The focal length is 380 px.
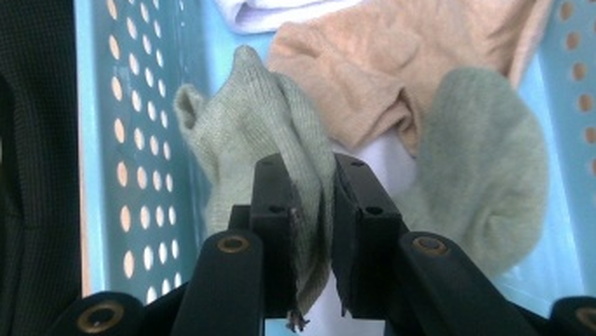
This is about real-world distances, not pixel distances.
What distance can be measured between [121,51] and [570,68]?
200 mm

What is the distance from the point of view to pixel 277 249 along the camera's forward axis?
78 millimetres

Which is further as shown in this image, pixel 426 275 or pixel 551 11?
pixel 551 11

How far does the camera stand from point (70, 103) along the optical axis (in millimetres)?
211

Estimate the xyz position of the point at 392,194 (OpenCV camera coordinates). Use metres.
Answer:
(0.043, 0.012, 0.177)

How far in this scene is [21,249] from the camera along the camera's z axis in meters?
0.208

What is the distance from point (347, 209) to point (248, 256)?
1.06 inches

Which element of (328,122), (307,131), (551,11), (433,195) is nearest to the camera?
(307,131)

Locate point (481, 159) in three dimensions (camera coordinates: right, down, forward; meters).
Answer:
(0.065, -0.003, 0.139)

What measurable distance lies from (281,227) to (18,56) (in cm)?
21.5

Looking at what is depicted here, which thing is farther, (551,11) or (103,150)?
(551,11)

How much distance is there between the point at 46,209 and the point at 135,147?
0.112 m

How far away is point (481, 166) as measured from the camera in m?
0.140

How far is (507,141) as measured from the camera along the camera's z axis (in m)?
0.157

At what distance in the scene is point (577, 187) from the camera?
0.189 metres

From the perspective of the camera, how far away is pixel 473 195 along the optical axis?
13.9 cm

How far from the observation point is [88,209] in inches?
4.27

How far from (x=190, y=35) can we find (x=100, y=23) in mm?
82

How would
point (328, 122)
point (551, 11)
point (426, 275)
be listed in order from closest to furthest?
point (426, 275), point (328, 122), point (551, 11)

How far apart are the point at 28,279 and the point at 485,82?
0.250 m

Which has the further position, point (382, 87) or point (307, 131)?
point (382, 87)

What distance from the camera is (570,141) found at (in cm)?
19.1

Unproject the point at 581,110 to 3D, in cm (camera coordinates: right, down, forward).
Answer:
(13.1, -2.7, 18.4)
